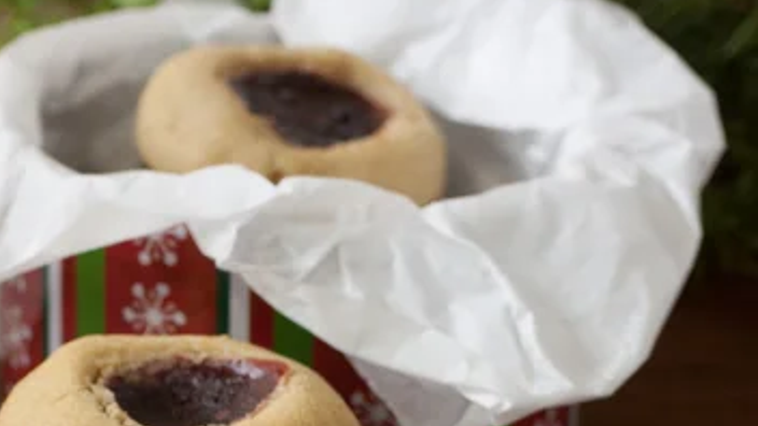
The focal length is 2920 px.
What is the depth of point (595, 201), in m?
0.51
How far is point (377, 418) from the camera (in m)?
0.51
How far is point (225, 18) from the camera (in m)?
0.57
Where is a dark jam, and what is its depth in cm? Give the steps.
Position in the image: (192, 392)
Opposite edges: (115, 399), (276, 384)
Size in the image = √((276 − 115)² + (399 − 384)²) = 162 px
Physical size ≈ 2.6 cm
Distance = focal length × physical size / size in the image = 2920 × 2.6 / 162 = 46.9 cm
